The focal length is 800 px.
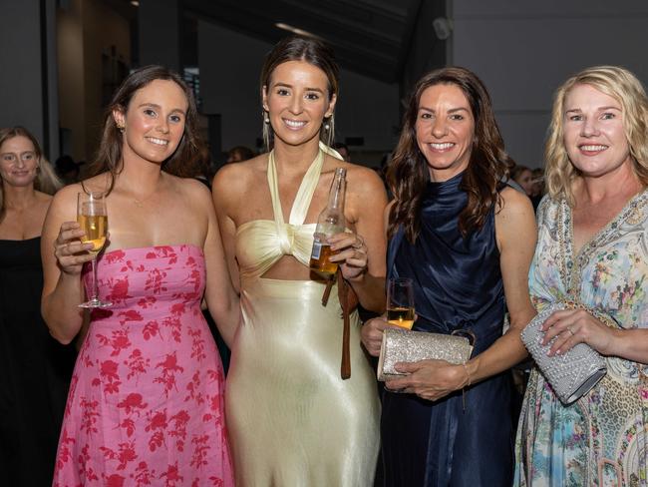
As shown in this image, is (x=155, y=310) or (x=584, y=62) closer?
(x=155, y=310)

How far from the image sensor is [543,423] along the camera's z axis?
2596 millimetres

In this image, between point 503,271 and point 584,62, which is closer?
point 503,271

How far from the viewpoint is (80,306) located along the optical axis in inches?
104

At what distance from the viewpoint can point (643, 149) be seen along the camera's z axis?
2.54 m

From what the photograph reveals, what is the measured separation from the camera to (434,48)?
12.4 m

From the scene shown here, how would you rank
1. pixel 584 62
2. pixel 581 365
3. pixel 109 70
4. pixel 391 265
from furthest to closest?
pixel 109 70 > pixel 584 62 > pixel 391 265 > pixel 581 365

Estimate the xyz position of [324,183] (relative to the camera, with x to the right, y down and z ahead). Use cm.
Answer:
(0, -23, 303)

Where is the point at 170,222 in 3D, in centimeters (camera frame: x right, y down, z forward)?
(-57, -8, 301)

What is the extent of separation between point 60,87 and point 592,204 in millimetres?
16260

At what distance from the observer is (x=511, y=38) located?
10.8 metres

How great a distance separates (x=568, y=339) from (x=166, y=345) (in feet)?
4.54

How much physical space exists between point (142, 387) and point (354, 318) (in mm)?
811

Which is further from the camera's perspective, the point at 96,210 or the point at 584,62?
the point at 584,62

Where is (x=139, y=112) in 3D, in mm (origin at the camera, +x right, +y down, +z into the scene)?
(-680, -482, 2955)

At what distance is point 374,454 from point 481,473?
0.47 m

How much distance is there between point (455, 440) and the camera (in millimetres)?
2627

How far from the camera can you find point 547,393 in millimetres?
2607

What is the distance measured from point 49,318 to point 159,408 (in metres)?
0.51

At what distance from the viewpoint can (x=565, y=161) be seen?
2.80m

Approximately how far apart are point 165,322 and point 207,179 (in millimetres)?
3519

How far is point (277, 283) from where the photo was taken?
296 centimetres

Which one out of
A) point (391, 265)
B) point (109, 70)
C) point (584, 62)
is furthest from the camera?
point (109, 70)
